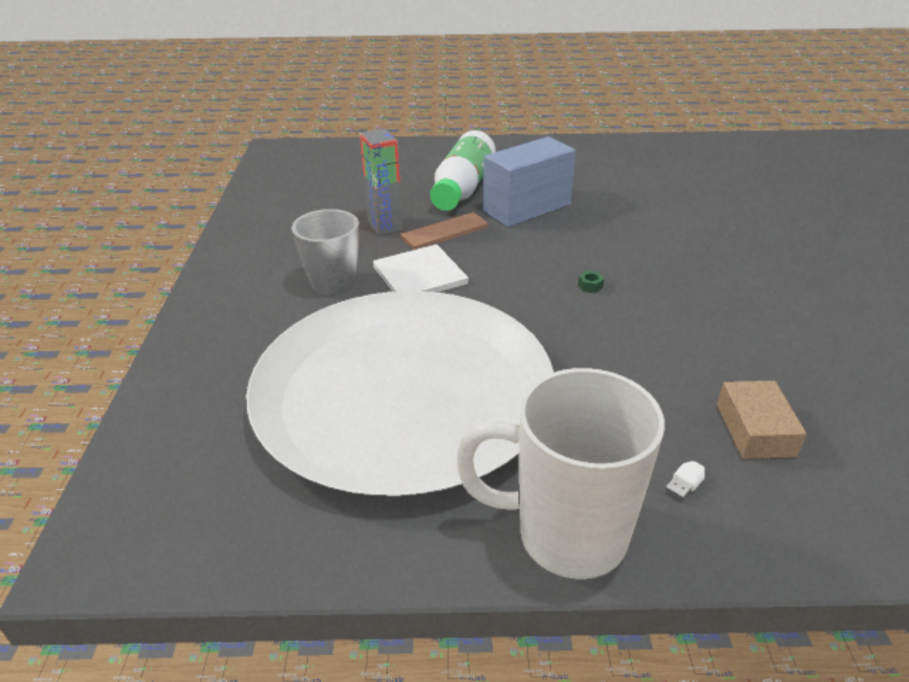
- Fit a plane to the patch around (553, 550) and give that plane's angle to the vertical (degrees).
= 3
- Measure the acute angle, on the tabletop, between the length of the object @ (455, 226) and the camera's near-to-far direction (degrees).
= 59
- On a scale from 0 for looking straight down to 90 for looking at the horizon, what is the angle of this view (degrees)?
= 52
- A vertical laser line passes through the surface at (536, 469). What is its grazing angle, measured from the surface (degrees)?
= 2
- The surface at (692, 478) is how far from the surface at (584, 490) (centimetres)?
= 13.1
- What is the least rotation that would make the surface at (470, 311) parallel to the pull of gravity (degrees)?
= 51
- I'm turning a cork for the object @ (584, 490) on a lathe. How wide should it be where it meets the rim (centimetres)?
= 6.8
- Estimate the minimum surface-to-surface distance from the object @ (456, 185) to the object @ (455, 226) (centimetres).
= 1.0
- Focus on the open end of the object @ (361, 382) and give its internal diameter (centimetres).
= 21.5
